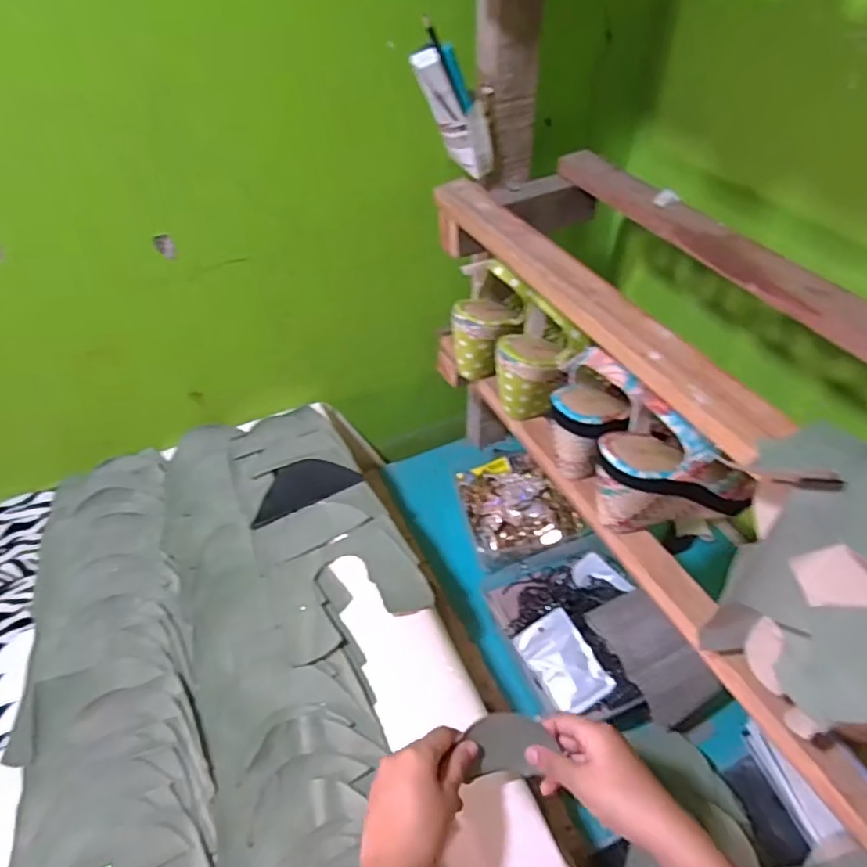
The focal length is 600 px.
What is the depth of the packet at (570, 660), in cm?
64.8
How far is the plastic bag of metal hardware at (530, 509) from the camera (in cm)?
82.3
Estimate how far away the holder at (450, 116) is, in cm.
62.9
